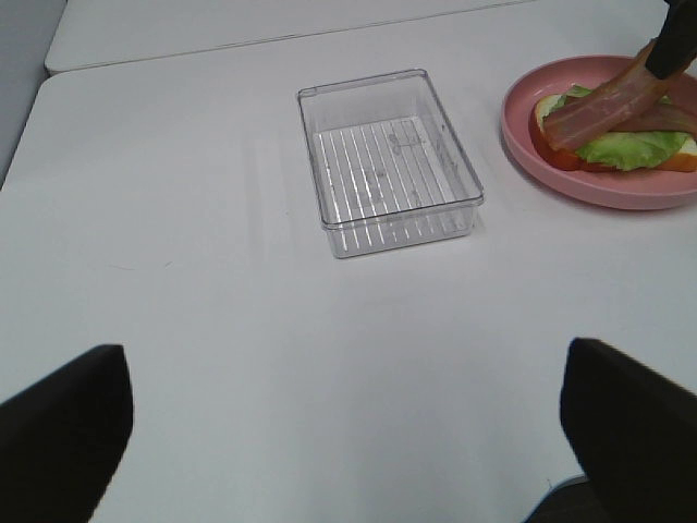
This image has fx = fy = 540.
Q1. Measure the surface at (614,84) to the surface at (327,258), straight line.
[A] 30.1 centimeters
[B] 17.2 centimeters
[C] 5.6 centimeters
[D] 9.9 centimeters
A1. A

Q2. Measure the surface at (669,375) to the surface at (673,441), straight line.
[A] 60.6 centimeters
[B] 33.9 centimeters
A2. B

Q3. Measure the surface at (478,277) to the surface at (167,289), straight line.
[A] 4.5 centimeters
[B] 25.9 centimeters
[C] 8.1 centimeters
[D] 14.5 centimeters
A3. B

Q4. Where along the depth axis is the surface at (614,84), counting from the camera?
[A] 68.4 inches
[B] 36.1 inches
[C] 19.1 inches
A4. C

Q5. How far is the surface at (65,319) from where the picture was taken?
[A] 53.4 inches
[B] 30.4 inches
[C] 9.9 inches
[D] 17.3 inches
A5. D

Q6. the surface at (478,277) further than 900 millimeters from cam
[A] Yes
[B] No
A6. B

